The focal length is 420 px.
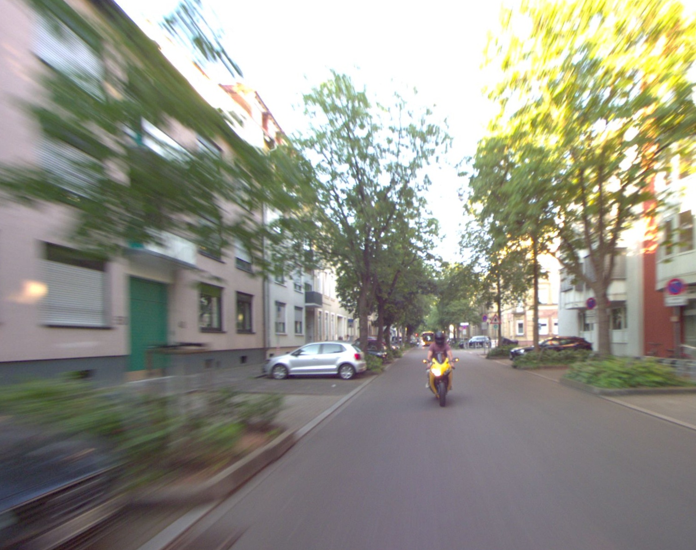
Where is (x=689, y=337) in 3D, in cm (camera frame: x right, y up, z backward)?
(1542, -271, -1649)

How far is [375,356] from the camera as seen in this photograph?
62.1 ft

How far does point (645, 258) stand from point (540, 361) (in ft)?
25.9

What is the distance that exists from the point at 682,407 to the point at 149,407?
34.9 ft

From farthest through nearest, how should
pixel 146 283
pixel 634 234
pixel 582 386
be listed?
1. pixel 634 234
2. pixel 146 283
3. pixel 582 386

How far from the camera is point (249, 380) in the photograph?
52.0 feet

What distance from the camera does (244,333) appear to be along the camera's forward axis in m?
21.3

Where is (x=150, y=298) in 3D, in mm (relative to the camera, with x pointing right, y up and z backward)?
(-6221, -962, -15217)

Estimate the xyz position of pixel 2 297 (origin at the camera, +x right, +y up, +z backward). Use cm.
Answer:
(-687, -62, -1006)

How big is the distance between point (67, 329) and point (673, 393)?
50.5ft

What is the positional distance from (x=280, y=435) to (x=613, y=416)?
22.7ft

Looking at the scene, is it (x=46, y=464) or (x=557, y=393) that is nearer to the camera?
(x=46, y=464)

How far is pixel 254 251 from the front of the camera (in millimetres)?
7326

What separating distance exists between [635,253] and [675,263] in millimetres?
5792

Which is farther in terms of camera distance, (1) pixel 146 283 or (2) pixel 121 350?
(1) pixel 146 283

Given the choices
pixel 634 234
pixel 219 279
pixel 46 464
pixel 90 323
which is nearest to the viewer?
pixel 46 464

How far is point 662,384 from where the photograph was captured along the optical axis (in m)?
9.44

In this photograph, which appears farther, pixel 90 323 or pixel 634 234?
pixel 634 234

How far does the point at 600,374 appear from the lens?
1086 centimetres

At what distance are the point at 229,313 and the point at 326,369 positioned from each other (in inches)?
241

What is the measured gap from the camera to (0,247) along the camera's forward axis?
10185mm

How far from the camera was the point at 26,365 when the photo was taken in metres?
10.3

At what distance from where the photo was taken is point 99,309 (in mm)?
12778
